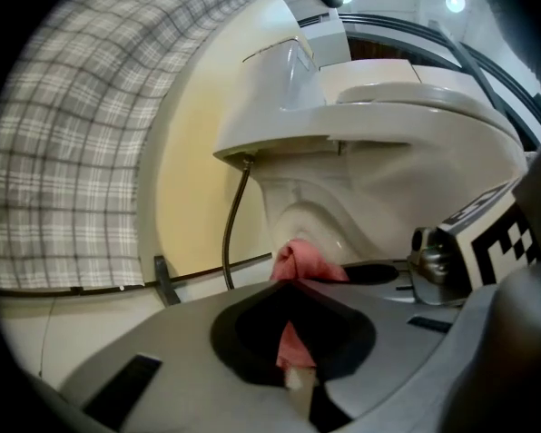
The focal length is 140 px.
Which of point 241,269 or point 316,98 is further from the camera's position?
point 241,269

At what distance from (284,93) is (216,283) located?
1.559ft

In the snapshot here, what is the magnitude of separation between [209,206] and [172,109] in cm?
25.6

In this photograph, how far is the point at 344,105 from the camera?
0.12 metres

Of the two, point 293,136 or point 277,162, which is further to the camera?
point 277,162

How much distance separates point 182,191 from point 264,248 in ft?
1.24

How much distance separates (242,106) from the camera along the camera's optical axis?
203mm

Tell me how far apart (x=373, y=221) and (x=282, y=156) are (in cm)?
21.8

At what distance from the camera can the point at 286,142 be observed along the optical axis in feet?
0.54

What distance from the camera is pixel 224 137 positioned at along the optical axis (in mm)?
220

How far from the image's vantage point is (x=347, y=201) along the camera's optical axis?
0.744 ft

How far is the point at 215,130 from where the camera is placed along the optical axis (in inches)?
12.88

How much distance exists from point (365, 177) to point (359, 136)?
0.09 metres

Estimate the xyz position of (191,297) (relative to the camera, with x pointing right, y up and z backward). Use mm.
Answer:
(-215, -217, -315)

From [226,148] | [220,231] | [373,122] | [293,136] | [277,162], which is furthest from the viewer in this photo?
[220,231]

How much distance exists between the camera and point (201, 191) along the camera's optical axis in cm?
33.3

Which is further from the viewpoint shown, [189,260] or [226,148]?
[189,260]

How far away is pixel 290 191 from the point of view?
320 mm

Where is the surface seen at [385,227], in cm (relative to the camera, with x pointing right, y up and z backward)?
(19.0, -1.8, -18.4)

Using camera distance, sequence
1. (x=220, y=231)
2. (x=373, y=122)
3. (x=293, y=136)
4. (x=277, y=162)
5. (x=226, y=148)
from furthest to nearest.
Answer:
(x=220, y=231) → (x=277, y=162) → (x=226, y=148) → (x=293, y=136) → (x=373, y=122)

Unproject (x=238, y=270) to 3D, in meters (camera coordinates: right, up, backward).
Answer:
(-0.113, -0.186, -0.454)

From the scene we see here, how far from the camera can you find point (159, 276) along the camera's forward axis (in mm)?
240

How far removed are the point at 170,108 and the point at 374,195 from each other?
0.45 metres
